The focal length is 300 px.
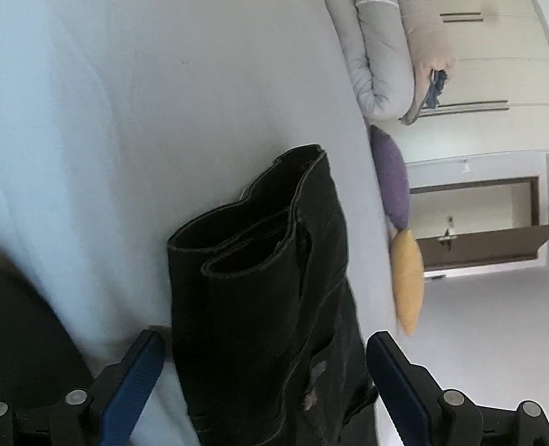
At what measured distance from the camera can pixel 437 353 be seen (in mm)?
2098

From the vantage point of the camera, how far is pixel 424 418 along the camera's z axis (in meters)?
0.066

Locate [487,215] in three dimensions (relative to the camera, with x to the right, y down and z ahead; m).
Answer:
(2.420, -0.147, 2.883)

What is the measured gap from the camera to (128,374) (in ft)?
0.275

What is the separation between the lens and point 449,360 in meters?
1.984

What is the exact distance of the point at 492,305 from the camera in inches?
92.64

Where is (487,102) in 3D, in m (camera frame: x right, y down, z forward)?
(1.877, -1.122, 2.078)

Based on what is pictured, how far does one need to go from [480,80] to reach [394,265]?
2058 millimetres

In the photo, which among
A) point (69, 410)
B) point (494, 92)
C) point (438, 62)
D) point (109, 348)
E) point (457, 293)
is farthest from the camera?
point (457, 293)

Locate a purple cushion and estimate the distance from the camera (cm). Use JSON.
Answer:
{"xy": [393, 177], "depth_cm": 127.2}

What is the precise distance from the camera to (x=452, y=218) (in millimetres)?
3071

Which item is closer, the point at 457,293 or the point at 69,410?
the point at 69,410

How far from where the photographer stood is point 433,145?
2457mm

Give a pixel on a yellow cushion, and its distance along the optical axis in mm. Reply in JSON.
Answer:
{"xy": [407, 281], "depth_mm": 1264}

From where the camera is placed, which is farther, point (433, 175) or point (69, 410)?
point (433, 175)

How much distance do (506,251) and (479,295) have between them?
0.643m

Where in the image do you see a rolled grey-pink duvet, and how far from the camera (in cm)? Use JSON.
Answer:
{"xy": [383, 44], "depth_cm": 90.2}

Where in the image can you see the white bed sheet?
(102, 108)

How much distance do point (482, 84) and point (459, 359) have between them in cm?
233.2

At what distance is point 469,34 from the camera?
6.097 feet

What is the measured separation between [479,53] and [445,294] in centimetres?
239.8
